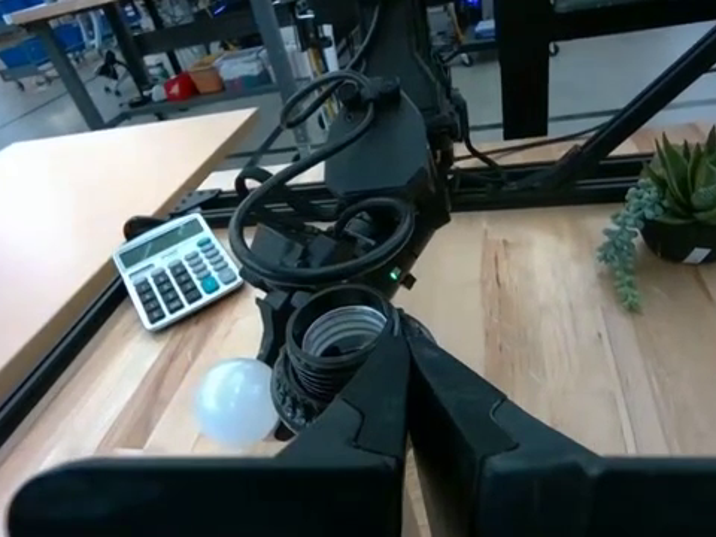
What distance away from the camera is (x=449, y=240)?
1.801 feet

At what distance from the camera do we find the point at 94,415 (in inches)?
17.65

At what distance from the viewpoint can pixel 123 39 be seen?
3016 millimetres

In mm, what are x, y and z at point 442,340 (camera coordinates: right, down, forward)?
(75, 65, 430)

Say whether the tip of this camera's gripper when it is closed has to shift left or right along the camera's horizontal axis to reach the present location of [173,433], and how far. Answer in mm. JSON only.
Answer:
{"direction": "left", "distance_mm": 169}

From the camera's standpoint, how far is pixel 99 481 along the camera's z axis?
3.4cm

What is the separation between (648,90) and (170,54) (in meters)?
3.26

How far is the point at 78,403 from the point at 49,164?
2.821 ft

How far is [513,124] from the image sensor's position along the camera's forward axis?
84.3cm

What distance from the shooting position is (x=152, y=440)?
0.41 metres

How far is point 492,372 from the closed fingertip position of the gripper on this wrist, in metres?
0.31

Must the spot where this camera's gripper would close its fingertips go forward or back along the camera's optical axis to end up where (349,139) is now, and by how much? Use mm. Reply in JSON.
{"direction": "forward", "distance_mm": 163}

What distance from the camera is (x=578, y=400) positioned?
1.163 ft

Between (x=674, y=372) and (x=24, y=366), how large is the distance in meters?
0.64

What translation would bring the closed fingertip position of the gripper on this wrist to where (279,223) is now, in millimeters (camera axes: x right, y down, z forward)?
(-60, -48, 195)

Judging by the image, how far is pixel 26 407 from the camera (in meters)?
0.47

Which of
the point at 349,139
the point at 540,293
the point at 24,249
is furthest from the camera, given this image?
the point at 24,249

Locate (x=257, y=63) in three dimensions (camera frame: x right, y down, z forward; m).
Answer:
(-0.563, -1.148, 2.706)

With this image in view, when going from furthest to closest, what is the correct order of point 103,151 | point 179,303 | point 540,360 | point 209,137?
point 103,151
point 209,137
point 179,303
point 540,360

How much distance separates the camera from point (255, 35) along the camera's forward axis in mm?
2842

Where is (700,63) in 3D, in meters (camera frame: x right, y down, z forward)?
(0.317, -0.190, 0.441)

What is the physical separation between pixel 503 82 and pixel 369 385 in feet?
2.76

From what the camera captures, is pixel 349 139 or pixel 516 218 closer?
pixel 349 139

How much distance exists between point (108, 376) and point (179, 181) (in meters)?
0.45

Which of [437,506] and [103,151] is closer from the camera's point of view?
[437,506]

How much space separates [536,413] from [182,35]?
3.21 meters
